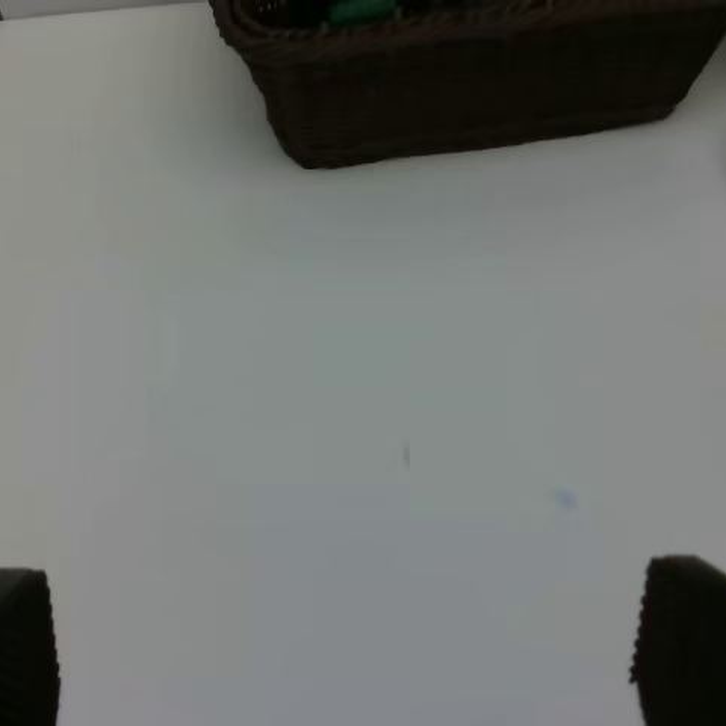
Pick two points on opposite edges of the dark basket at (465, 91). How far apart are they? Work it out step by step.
Real size ≈ 24.3 cm
Edge pixels: (256, 84), (690, 84)
Size in pixels = 690 − 256 = 434 px
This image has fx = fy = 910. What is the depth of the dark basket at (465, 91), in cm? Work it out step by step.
Depth = focal length × real size ÷ size in pixels = 910 × 24.3 ÷ 434 = 51.0 cm
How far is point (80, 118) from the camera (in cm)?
56.0
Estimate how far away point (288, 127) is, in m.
0.505
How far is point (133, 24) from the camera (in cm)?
61.5
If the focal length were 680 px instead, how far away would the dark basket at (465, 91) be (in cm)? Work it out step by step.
Depth = focal length × real size ÷ size in pixels = 680 × 24.3 ÷ 434 = 38.1 cm
